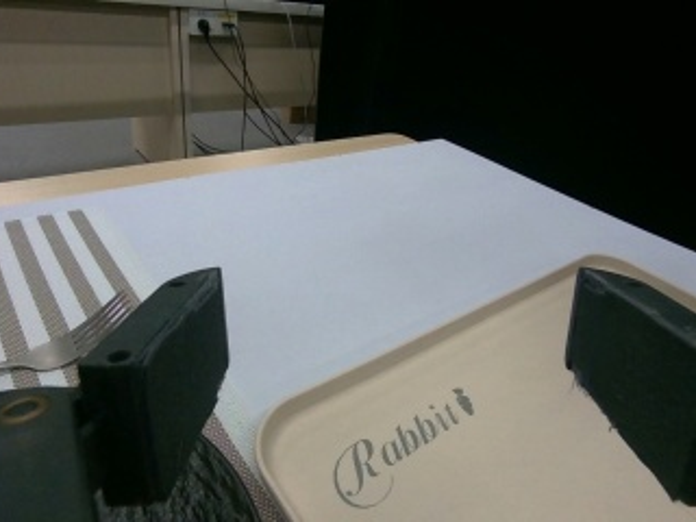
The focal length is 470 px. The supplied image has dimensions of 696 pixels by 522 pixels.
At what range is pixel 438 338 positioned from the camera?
0.32 m

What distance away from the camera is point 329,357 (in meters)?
0.30

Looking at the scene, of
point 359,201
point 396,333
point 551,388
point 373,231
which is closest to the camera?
point 551,388

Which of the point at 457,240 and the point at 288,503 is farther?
the point at 457,240

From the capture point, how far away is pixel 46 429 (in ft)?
0.18

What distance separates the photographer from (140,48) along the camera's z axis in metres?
1.01

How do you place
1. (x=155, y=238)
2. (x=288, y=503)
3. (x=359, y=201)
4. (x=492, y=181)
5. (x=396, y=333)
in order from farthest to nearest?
(x=492, y=181)
(x=359, y=201)
(x=155, y=238)
(x=396, y=333)
(x=288, y=503)

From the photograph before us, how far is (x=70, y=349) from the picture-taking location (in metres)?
0.28

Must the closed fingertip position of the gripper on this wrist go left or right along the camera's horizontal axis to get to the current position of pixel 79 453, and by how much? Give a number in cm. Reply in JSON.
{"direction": "left", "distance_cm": 4.2}

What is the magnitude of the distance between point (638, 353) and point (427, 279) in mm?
316

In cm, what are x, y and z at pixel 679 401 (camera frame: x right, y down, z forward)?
(4.9, 2.1, 6.8)

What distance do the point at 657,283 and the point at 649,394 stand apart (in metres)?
0.42

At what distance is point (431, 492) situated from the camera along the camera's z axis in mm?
229

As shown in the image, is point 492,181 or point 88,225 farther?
point 492,181

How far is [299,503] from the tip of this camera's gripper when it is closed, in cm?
15.1

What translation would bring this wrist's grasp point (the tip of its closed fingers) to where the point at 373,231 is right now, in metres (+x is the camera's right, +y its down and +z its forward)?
(0.012, -0.036, 0.339)

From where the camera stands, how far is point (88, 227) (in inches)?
15.48

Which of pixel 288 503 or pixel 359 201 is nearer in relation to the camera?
pixel 288 503

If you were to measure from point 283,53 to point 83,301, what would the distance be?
1230 millimetres

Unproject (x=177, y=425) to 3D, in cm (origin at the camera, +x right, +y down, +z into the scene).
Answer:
(-2.6, 2.5, 7.3)

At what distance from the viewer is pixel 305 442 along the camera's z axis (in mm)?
244

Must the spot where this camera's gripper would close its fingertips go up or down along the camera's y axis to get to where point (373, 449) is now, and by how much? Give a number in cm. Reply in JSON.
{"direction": "down", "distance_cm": 9.1}

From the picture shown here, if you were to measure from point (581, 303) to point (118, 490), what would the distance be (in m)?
0.09

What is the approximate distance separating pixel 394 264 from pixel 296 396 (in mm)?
178

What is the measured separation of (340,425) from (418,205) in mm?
309

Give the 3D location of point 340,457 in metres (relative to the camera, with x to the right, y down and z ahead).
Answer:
(-0.004, 0.100, 0.240)

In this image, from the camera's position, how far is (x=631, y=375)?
0.08 metres
